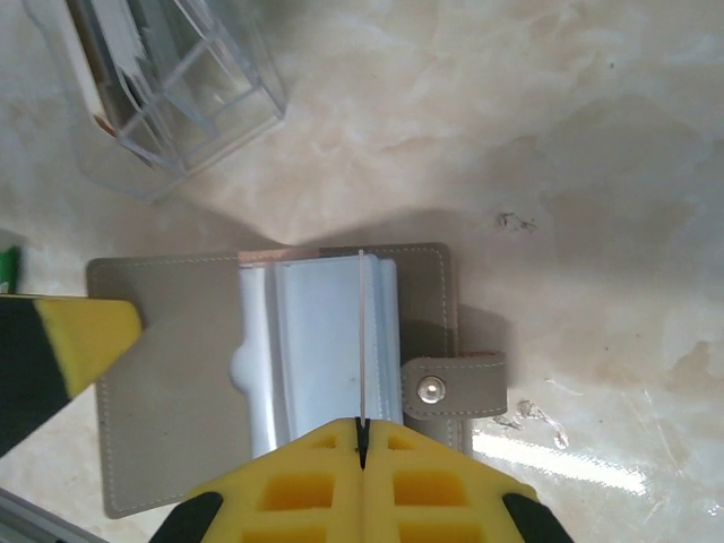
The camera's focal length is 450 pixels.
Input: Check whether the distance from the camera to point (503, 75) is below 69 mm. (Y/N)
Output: N.
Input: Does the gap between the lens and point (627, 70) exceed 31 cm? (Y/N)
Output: N.
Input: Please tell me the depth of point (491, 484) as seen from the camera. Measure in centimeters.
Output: 6.5 cm from the camera.
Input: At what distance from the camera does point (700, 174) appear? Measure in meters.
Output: That's 0.140 m.
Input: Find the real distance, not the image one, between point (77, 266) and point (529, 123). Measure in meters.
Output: Around 0.258 m, point to point.
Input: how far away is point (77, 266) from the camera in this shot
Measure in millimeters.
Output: The depth is 264 mm.
